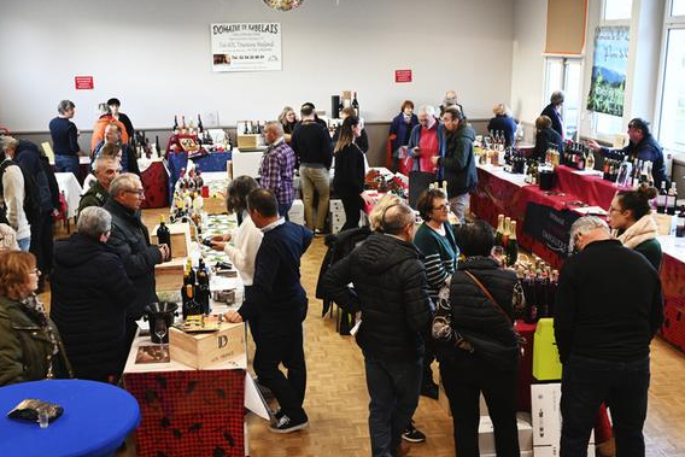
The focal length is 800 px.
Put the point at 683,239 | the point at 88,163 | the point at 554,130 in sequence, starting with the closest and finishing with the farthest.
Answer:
1. the point at 683,239
2. the point at 554,130
3. the point at 88,163

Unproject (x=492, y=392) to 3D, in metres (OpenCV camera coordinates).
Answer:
(0.70, 0.77, 3.75)

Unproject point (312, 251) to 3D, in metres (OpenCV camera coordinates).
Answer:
(-0.33, 0.26, 8.90)

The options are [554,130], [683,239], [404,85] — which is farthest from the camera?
[404,85]

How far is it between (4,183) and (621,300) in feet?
15.6

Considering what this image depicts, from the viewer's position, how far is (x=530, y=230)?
8539 millimetres

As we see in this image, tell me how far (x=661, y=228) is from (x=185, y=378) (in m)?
4.22

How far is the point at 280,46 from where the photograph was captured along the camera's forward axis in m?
13.3

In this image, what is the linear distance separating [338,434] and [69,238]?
1.93 meters

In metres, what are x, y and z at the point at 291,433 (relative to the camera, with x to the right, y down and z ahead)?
(-0.31, 1.22, 4.71)

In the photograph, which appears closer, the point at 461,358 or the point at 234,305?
the point at 461,358

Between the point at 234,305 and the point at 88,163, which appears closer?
the point at 234,305

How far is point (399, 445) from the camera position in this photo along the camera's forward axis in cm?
427

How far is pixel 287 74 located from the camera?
1346cm

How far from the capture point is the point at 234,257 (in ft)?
14.9

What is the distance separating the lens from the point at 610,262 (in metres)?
3.45

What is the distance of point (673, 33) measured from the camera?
9412 mm

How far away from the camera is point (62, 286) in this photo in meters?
3.86

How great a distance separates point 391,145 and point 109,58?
4.88 metres

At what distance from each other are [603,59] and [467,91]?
3574mm

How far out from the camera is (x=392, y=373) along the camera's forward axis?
3940mm

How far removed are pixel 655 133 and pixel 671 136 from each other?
225 millimetres

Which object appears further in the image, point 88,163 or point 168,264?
point 88,163
